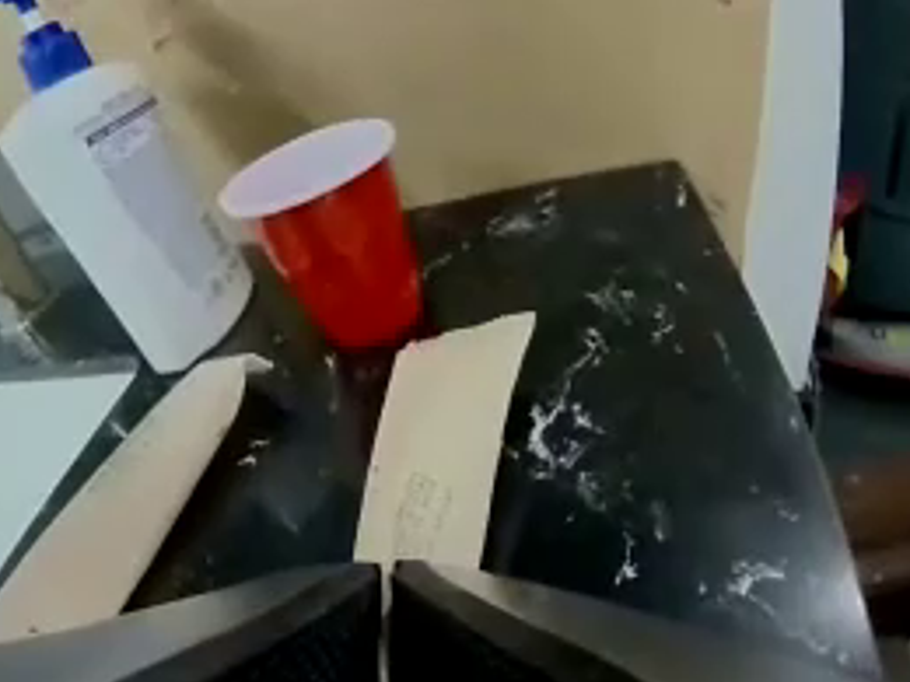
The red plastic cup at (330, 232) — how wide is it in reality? About 2.2 in across.
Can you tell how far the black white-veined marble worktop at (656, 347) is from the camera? It's 6.9 in away.
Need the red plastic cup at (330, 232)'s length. About 3.7 in.
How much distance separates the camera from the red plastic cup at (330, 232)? Maybe 7.4 in.
